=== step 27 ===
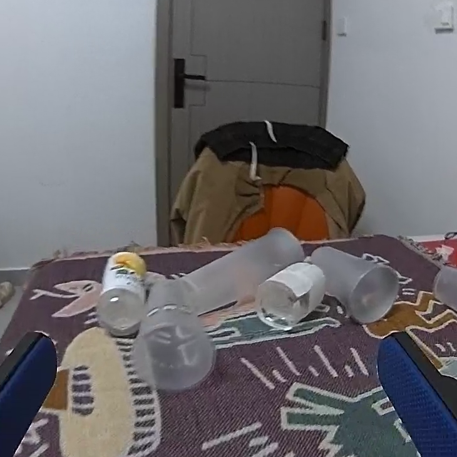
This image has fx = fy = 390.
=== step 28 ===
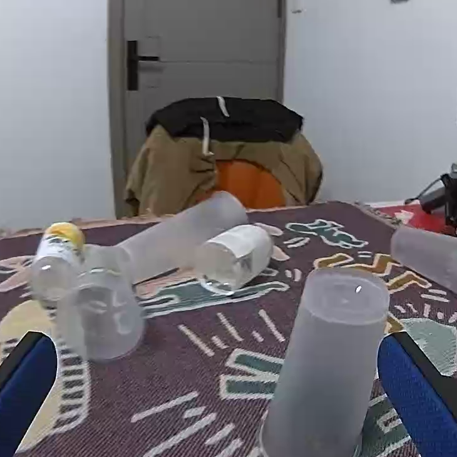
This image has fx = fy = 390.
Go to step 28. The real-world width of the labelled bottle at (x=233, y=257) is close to 7.3 centimetres.
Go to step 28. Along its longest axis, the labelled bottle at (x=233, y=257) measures 10.3 centimetres.
